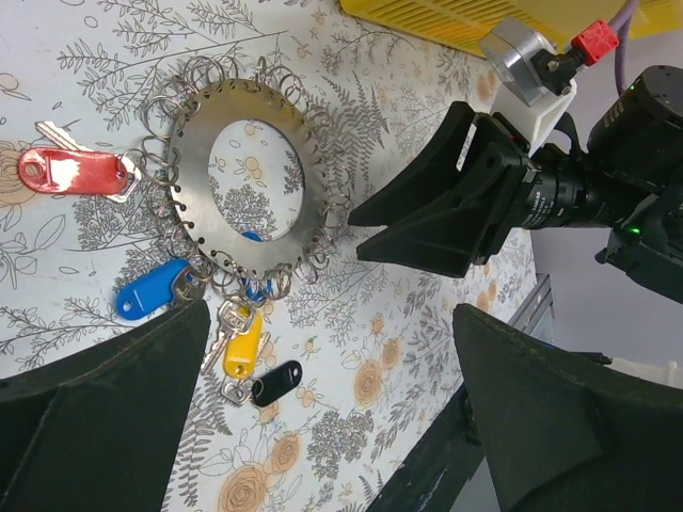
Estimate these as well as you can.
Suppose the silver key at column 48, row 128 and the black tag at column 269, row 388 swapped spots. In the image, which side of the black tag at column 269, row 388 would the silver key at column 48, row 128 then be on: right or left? right
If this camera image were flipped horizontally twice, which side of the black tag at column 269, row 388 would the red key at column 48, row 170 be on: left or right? left
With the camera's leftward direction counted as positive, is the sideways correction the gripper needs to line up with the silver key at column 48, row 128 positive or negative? positive
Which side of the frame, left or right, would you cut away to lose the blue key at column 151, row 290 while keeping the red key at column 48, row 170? right
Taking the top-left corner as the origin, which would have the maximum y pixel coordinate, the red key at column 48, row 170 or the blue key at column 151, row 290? the blue key
